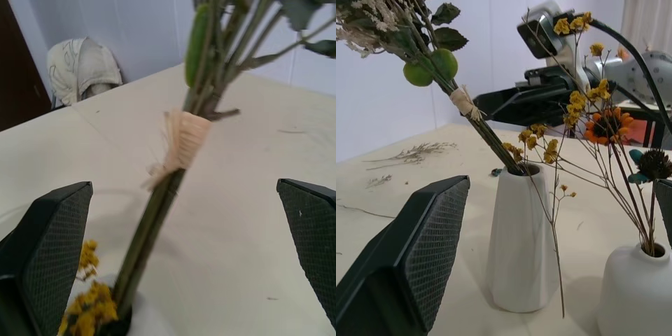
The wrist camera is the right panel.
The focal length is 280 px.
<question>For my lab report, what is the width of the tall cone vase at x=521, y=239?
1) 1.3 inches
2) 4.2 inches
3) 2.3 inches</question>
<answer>3</answer>
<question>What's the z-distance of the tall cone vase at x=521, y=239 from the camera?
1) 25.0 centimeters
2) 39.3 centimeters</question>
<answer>1</answer>
